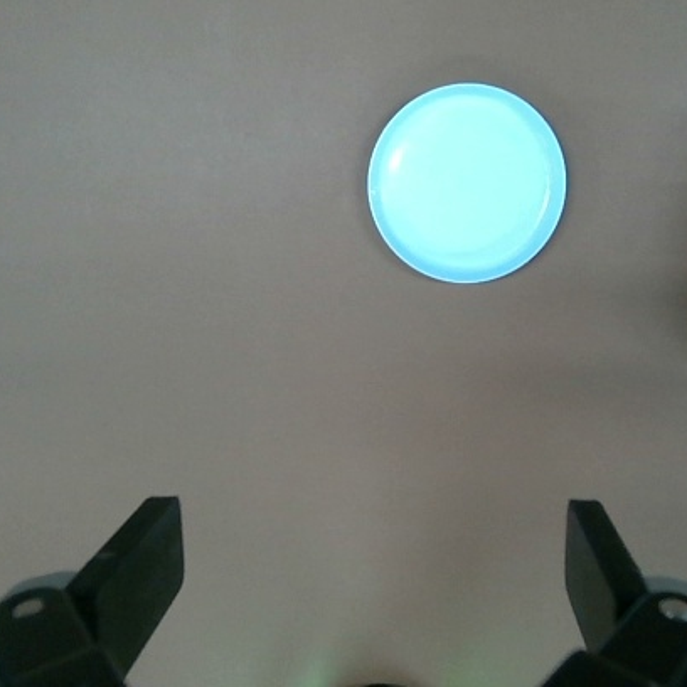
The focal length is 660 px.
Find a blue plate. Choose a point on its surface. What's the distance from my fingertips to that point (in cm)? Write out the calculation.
Where the fingertips would meet: at (373, 536), depth ≈ 16.4 cm
Blue plate: at (467, 172), depth ≈ 62.4 cm
Forward = object depth − fingertip depth = 62.4 − 16.4 = 46.0 cm
Right of the fingertips ≈ 6.1 cm
Down from the fingertips ≈ -17.4 cm
Distance = √(forward² + right² + down²) = √(46.0² + 6.1² + (-17.4)²) = 49.6 cm
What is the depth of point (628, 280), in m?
0.64
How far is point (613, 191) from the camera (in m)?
0.63
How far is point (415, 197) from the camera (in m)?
0.63
